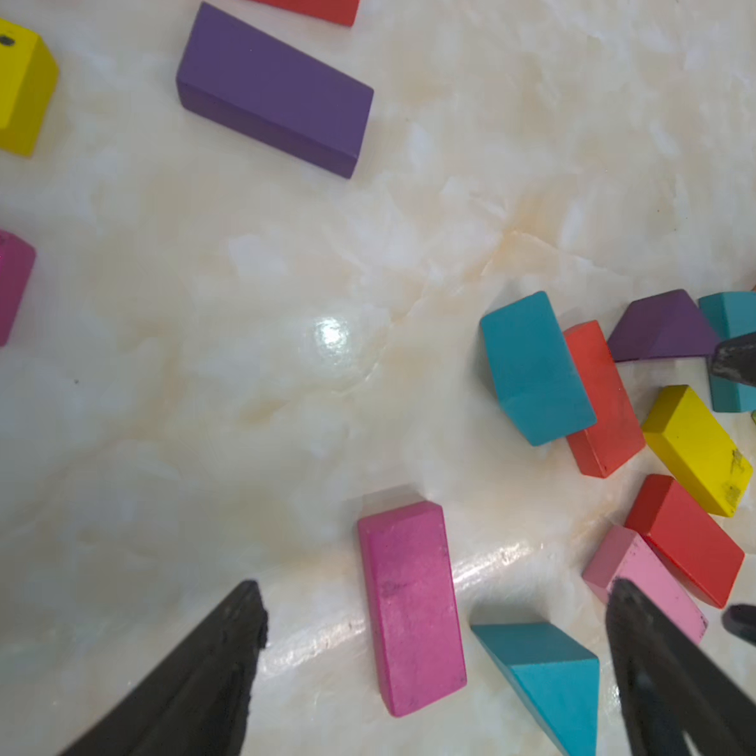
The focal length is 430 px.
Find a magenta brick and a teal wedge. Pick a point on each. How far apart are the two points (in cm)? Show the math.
Magenta brick: at (411, 607), depth ~ 14.7 cm
Teal wedge: at (547, 673), depth ~ 14.8 cm
Offset in the image plane ~ 5.2 cm
Depth offset = 14.8 - 14.7 = 0.1 cm
Distance = sqrt(offset in the image plane**2 + depth offset**2) = sqrt(5.2**2 + 0.1**2) = 5.2 cm
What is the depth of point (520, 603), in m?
0.181
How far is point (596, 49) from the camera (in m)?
0.226
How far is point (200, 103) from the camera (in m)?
0.142
